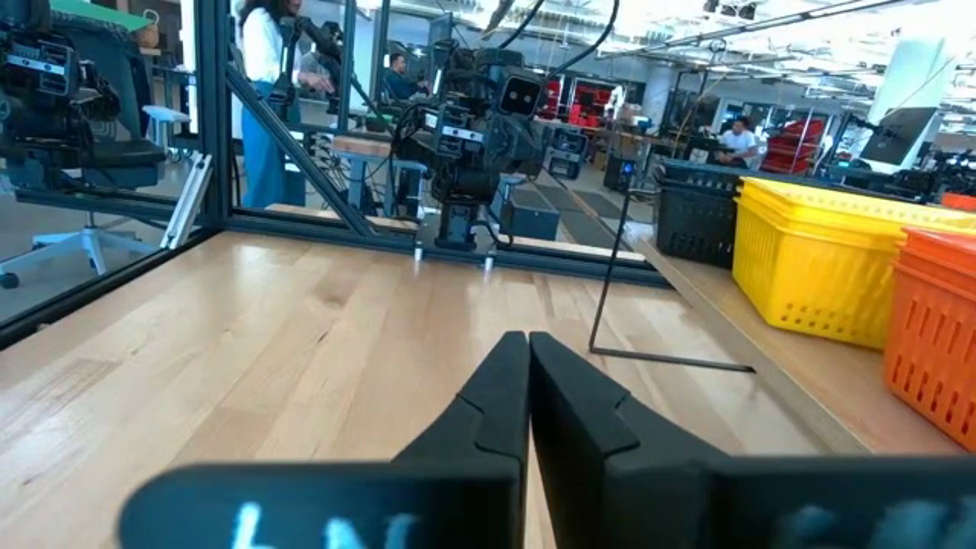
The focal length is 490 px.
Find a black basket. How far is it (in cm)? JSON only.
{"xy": [696, 212], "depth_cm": 37.1}
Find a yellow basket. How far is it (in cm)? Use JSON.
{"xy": [818, 237], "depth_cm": 24.3}
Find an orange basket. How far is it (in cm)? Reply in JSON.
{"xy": [931, 353], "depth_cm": 19.9}
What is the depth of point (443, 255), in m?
0.757
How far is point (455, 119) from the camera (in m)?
0.646
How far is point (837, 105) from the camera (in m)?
4.542
